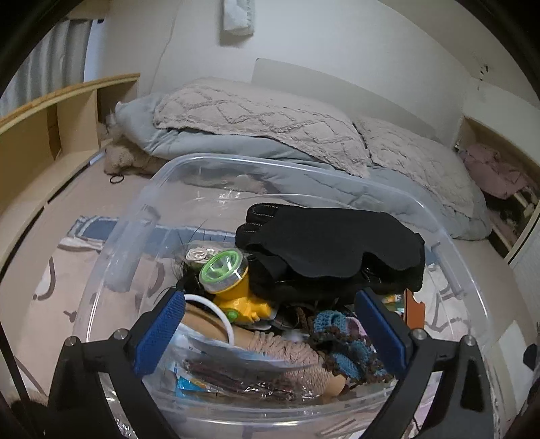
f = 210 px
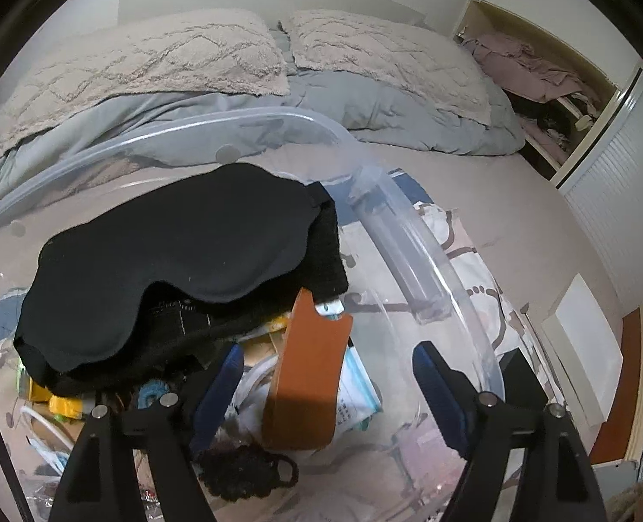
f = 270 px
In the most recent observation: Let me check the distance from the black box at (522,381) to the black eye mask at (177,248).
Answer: Roughly 41.9 centimeters in a straight line.
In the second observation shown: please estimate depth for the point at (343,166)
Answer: The camera is 17.5 centimeters from the point at (343,166).
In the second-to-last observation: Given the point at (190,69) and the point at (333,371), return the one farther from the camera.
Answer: Farther: the point at (190,69)
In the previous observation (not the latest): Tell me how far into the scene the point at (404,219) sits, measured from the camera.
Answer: Depth: 27.1 centimeters.
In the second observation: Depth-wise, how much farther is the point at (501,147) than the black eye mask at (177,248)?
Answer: 58.6 centimeters behind.
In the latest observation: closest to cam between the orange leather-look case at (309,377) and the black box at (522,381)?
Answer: Should be the orange leather-look case.
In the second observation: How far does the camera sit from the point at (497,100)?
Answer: It's about 67.6 centimeters away.
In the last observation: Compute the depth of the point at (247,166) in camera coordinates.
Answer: It's about 17.9 centimeters away.
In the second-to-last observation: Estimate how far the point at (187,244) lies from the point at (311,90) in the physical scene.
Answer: approx 91.1 centimeters
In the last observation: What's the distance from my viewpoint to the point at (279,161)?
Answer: 48.0 centimeters from the camera.
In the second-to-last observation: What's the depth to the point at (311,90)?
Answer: About 78.6 centimeters.
